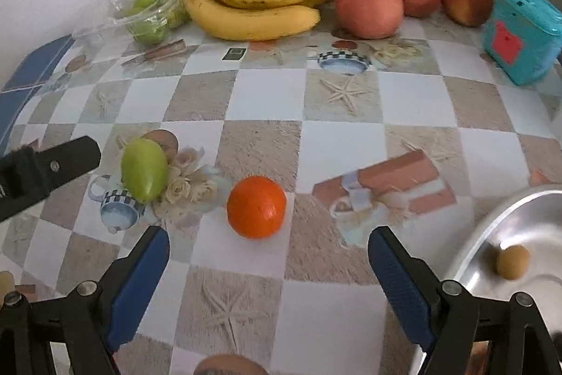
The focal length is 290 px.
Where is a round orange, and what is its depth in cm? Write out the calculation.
Pixel: (256, 205)
Edges: (256, 176), (256, 238)
Apparent size = 238 - 176 = 62 px
Real size ~ 3.8 cm
Distance from the camera = focal length * real size / apparent size = 290 * 3.8 / 62 = 17.8 cm
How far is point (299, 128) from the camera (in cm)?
22.6
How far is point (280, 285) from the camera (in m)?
0.168
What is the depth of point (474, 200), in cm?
16.5
